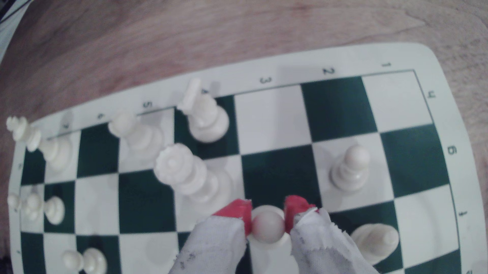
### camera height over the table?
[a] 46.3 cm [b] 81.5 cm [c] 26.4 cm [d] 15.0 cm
d

